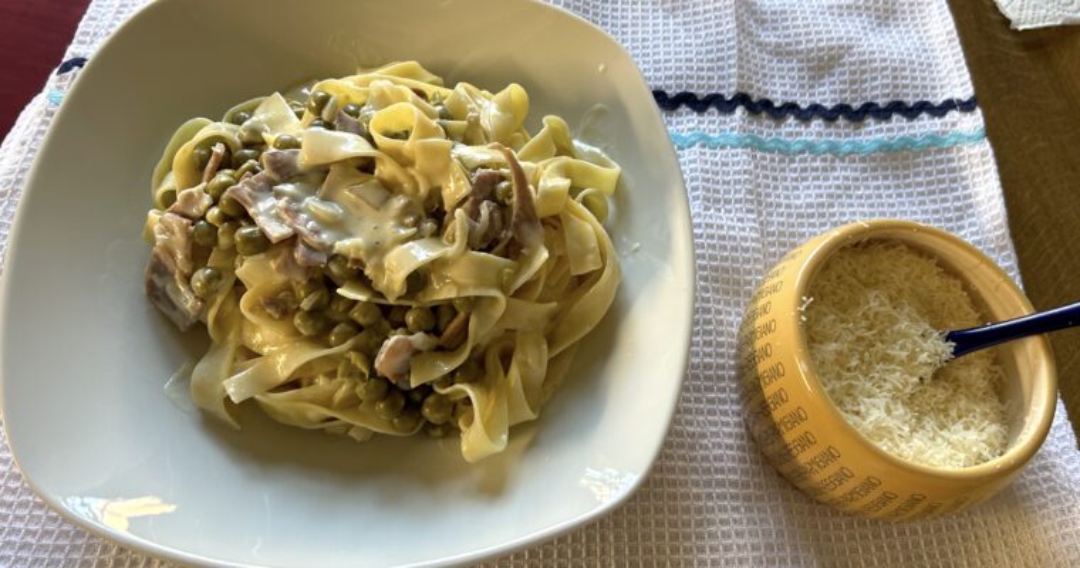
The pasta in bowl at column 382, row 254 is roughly 15.2 cm across.
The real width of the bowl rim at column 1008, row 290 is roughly 9.6 cm.
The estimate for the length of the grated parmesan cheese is 8.2 cm.
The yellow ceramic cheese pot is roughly 10.0 cm across.
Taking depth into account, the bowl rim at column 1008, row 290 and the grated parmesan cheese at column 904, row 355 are 4.4 cm apart.
